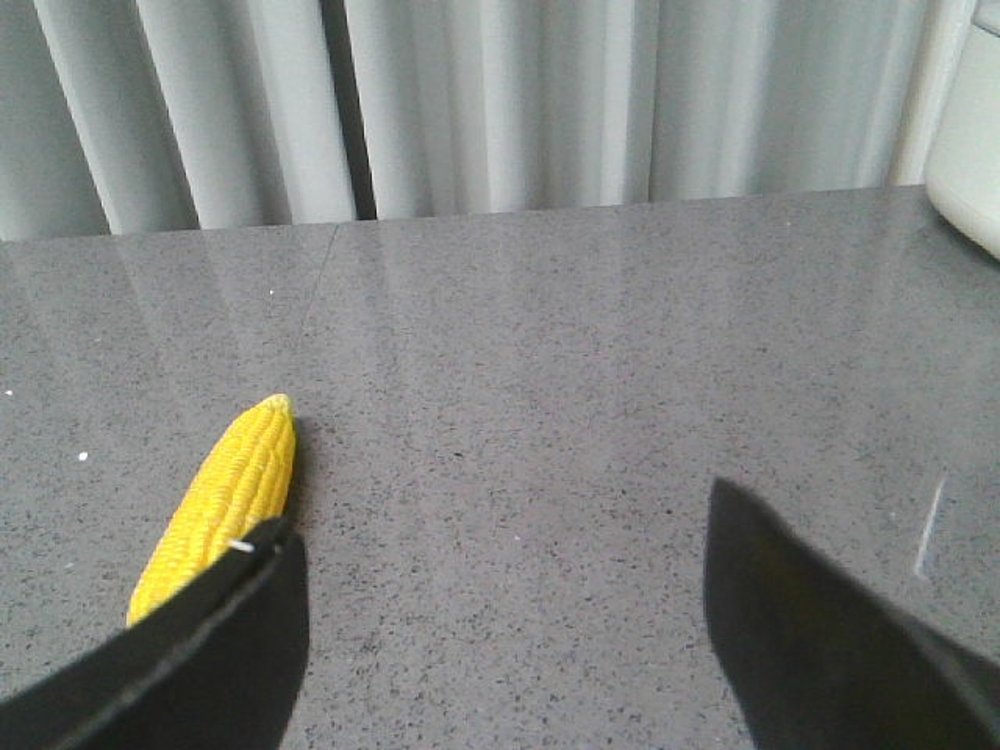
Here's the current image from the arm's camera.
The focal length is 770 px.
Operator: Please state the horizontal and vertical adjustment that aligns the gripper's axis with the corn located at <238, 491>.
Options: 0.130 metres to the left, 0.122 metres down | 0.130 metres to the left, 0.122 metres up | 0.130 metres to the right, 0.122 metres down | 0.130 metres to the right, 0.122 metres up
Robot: 0.130 metres to the left, 0.122 metres down
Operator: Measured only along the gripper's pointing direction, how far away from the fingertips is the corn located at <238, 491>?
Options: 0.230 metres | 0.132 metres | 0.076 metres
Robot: 0.230 metres
